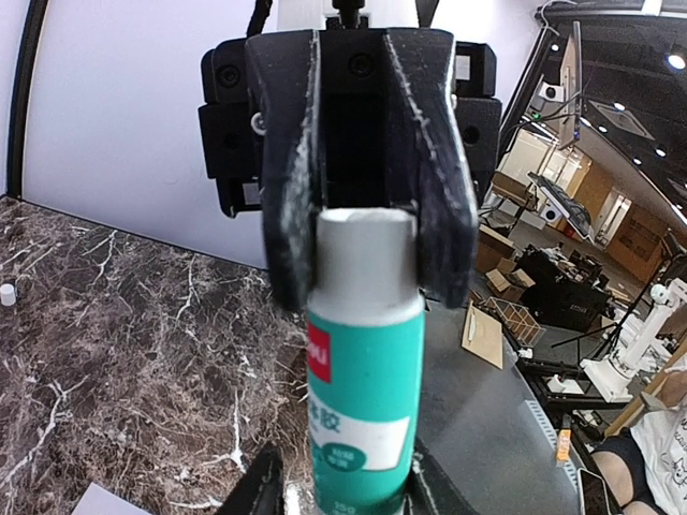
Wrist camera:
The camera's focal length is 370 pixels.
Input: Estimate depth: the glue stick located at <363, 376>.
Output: Close to 5.7 centimeters.
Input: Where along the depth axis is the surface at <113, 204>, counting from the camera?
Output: 69.4 centimeters or so.
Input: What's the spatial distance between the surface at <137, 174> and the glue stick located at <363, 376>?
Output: They're about 76.4 centimeters apart.
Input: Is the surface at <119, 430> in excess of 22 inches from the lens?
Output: nope
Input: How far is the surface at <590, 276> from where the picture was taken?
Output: Somewhere near 311.9 centimeters.
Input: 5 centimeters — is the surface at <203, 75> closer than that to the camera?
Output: nope
